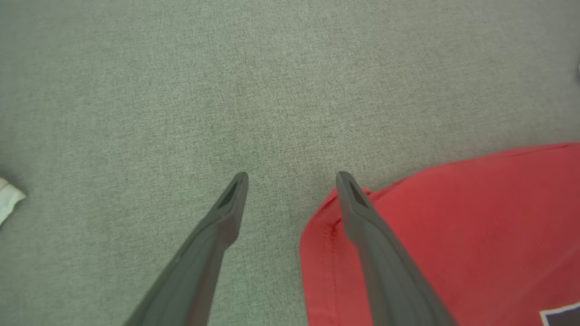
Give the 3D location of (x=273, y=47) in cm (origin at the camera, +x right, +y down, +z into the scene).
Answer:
(-1.1, -8.6, 14.9)

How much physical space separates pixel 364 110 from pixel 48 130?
20.3 cm

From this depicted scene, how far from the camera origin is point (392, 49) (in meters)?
0.154

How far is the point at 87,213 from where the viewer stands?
0.408ft

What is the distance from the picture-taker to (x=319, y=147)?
0.137 m

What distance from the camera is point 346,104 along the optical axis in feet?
0.469

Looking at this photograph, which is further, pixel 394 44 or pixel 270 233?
pixel 394 44

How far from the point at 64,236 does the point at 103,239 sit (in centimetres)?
2.4

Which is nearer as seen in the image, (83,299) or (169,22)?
(83,299)

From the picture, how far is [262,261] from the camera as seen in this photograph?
0.411ft

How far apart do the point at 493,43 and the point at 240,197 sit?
22.3cm

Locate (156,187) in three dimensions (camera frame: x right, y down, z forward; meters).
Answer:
(-0.079, 0.009, 0.128)

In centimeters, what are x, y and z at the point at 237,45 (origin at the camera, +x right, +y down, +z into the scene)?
(-3.6, -8.7, 14.8)

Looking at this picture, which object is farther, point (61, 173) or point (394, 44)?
point (394, 44)

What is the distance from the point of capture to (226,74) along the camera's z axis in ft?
0.469

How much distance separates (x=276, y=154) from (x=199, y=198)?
0.171 ft

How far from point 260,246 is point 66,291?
116 mm

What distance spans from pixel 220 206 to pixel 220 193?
4.5 centimetres

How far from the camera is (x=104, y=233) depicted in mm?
123

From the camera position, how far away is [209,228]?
0.076 m

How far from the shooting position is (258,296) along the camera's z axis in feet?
0.404
